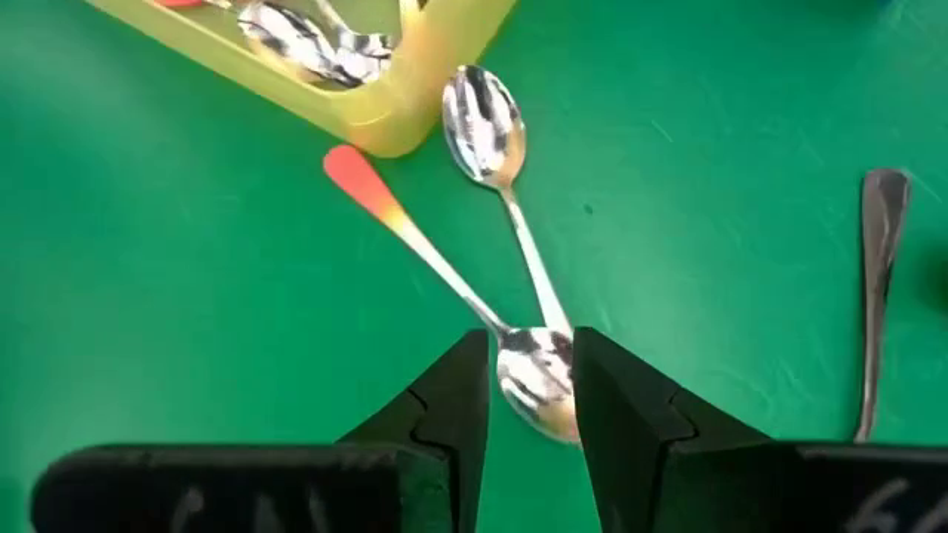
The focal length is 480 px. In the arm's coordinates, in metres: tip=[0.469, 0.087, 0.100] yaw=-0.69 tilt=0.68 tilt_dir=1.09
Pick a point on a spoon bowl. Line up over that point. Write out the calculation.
Spoon bowl: at (536, 376)
Going straight down, the gripper lands at: (539, 377)
Offset right in the picture ≈ -0.001 m
Offset up in the picture ≈ 0.001 m
Picture right, in the arm's axes = (cos(yaw), sin(yaw)) = (cos(-0.69), sin(-0.69)) = (0.771, -0.637)
Picture up, in the arm's axes = (-sin(yaw), cos(yaw)) = (0.637, 0.771)
Move = offset right * picture right + offset up * picture up = -0.001 * (0.771, -0.637) + 0.001 * (0.637, 0.771) = (0.000, 0.001) m
New position = tip + move = (0.469, 0.087) + (0.000, 0.001) = (0.469, 0.088) m
Length of the move = sqrt(0.000^2 + 0.001^2) = 0.001 m
Lined up before moving (within 0.02 m)? 0.001 < 0.02, so yes
